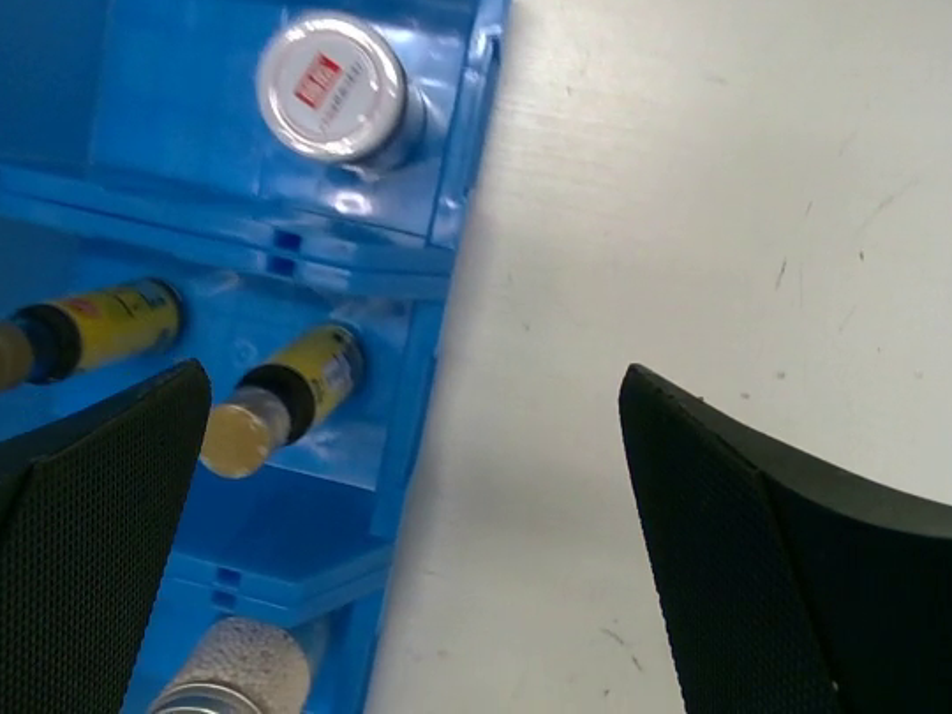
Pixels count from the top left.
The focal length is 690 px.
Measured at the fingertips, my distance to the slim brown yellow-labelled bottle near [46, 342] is 8.5 inches.
